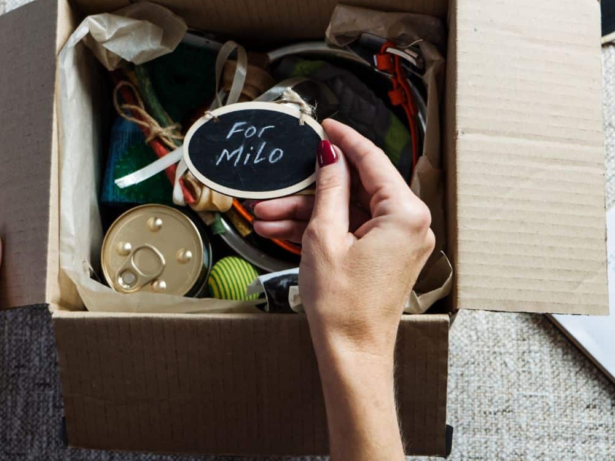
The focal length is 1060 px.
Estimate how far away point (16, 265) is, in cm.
66.9
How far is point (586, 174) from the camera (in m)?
0.650
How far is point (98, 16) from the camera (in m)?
0.714
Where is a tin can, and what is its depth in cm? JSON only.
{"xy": [155, 252], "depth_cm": 72.6}
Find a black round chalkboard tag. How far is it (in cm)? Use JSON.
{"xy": [254, 149], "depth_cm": 68.4}
